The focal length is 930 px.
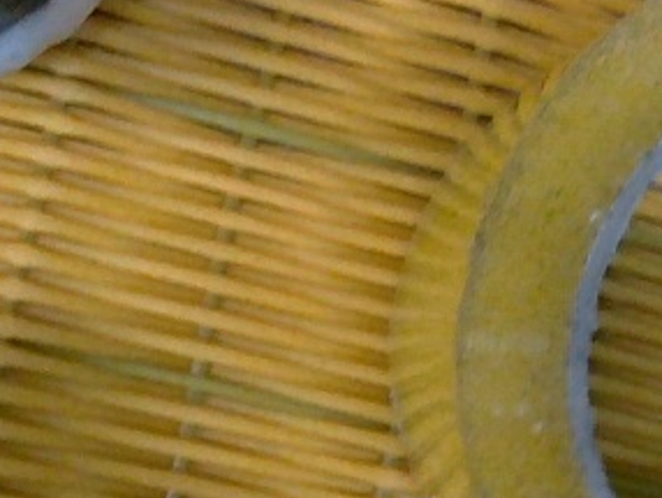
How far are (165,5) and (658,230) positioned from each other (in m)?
0.09

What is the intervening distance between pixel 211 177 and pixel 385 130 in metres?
0.03

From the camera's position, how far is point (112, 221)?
156 mm

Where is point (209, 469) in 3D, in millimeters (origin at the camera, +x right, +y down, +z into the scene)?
(-21, 38, 156)

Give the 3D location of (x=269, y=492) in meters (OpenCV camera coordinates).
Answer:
(-0.011, 0.042, 0.156)

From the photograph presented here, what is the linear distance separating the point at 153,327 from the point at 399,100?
58 millimetres

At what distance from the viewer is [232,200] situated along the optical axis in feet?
0.52

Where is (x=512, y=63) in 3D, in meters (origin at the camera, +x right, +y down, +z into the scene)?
(0.032, -0.032, 0.168)

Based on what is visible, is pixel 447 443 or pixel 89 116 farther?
pixel 89 116

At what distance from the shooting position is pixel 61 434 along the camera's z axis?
150 mm

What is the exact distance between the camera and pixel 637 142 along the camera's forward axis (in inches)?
4.53

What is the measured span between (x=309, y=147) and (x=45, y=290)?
0.05 meters

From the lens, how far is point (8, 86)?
154mm

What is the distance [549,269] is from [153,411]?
73 mm

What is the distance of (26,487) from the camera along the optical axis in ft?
0.49

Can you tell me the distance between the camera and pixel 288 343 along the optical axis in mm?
158

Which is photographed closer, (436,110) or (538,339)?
(538,339)

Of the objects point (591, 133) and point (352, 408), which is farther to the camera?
point (352, 408)

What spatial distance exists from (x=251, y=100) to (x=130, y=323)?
43mm

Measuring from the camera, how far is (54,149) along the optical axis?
15.4cm

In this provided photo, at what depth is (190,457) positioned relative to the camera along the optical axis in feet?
0.50
